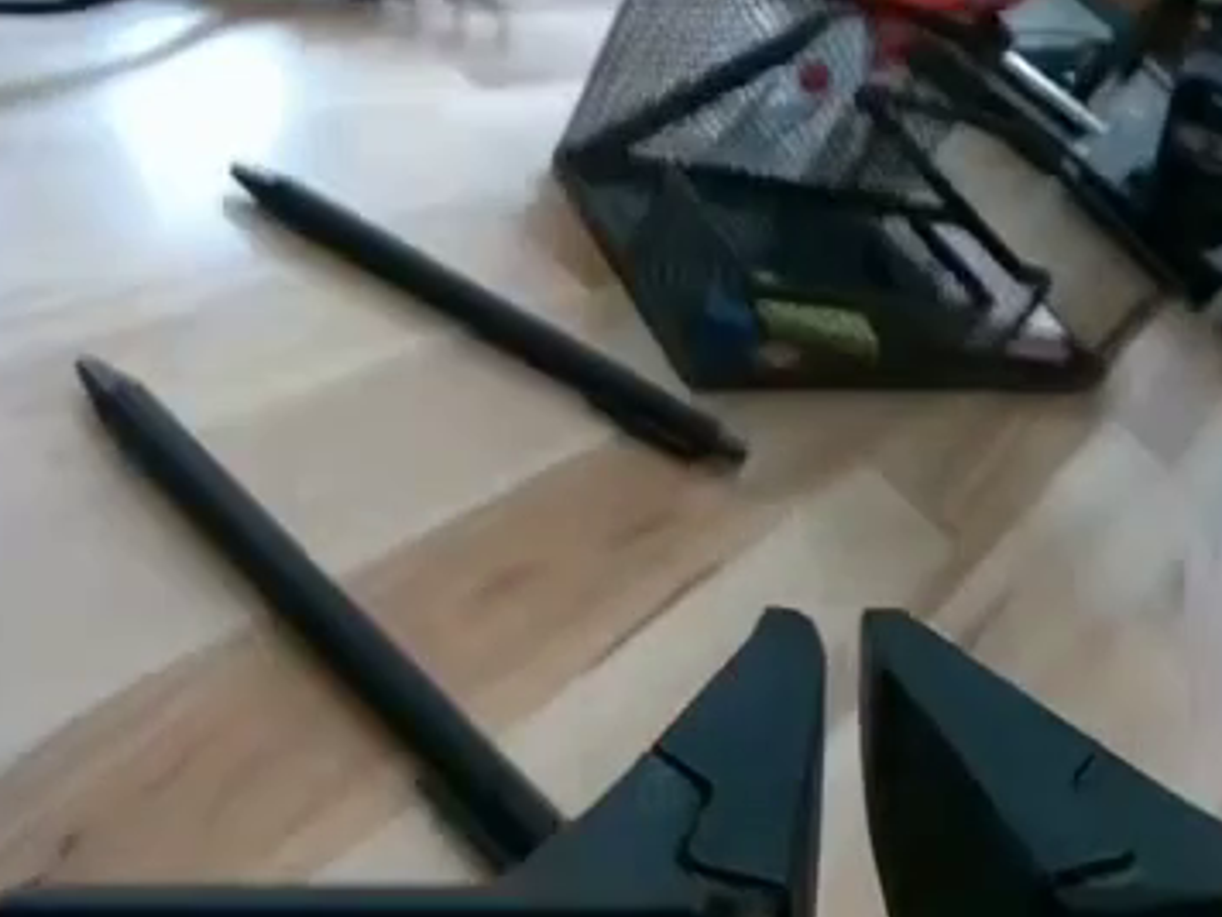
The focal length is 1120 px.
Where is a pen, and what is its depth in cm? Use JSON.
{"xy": [650, 413], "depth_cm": 27.9}
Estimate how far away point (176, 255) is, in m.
0.244
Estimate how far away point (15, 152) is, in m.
0.243
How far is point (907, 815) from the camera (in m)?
0.085
